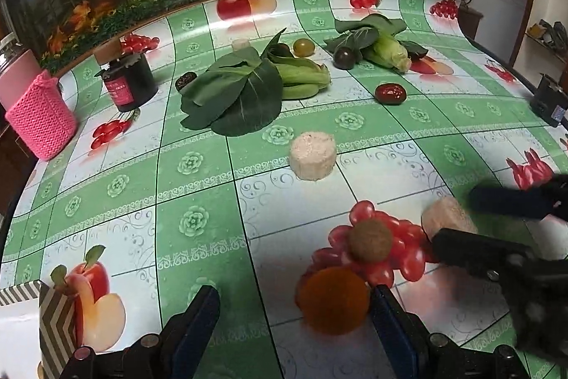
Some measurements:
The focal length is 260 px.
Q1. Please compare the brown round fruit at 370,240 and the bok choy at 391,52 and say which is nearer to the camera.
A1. the brown round fruit

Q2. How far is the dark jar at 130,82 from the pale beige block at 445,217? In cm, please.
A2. 31.0 cm

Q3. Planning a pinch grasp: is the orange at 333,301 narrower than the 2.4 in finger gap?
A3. yes

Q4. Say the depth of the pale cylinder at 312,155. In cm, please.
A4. 14.5 cm

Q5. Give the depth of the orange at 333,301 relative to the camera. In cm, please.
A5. 9.9 cm

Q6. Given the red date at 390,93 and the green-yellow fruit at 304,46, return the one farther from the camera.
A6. the green-yellow fruit

